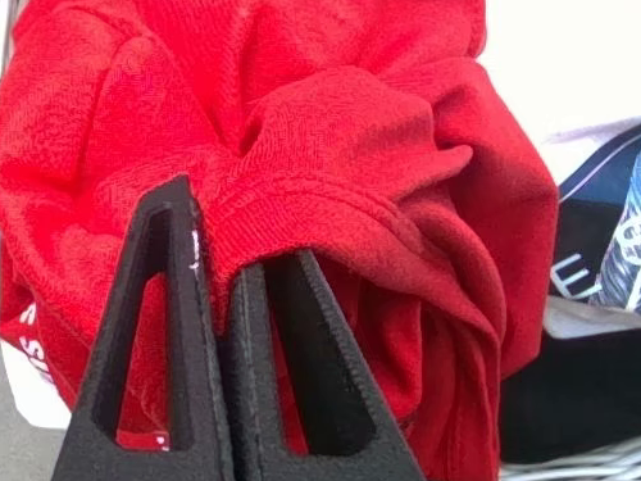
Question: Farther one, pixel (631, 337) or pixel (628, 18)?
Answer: pixel (631, 337)

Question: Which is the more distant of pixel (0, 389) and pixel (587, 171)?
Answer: pixel (0, 389)

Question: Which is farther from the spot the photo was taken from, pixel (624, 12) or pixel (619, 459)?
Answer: pixel (619, 459)

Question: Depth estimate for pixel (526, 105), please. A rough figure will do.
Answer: 30 centimetres

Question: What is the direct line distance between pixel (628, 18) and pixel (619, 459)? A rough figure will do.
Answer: 18 centimetres

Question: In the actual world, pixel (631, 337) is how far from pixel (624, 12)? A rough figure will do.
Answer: 12 centimetres

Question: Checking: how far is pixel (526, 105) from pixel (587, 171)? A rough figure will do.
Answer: 3 centimetres

